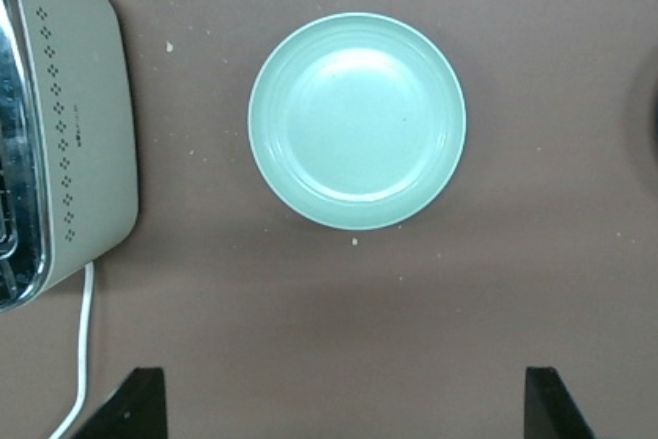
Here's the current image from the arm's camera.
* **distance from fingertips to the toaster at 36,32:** 14.3 in
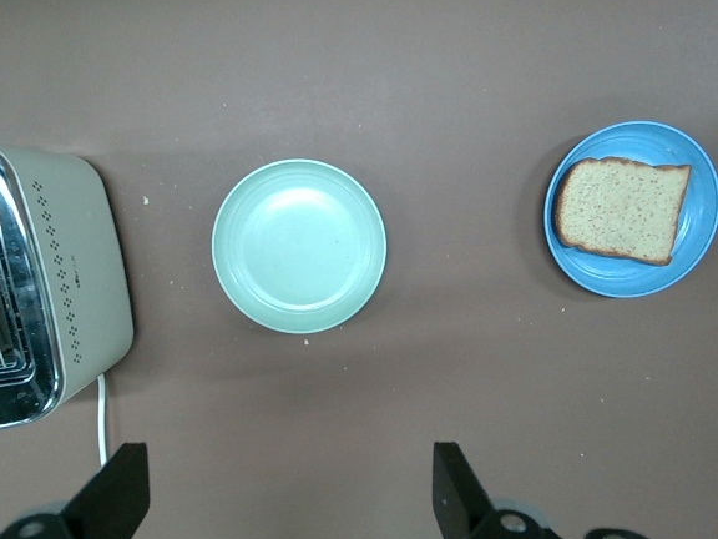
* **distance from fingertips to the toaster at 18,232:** 13.5 in
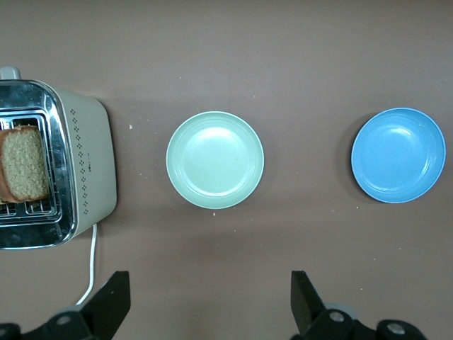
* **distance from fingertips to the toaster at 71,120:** 14.4 in
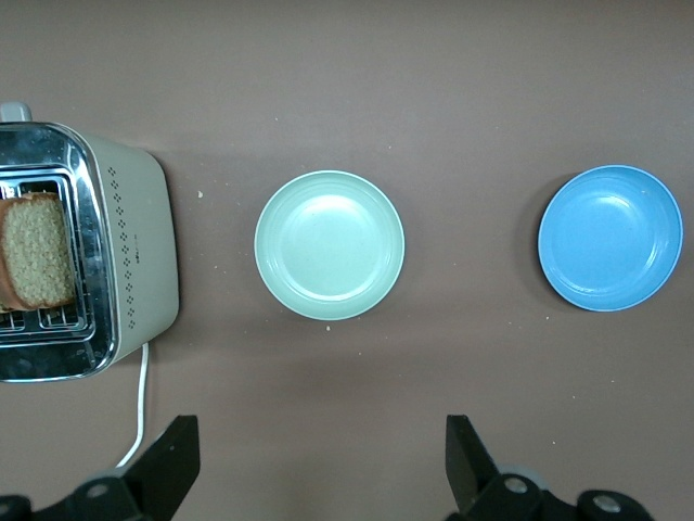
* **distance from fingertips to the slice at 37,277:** 13.8 in
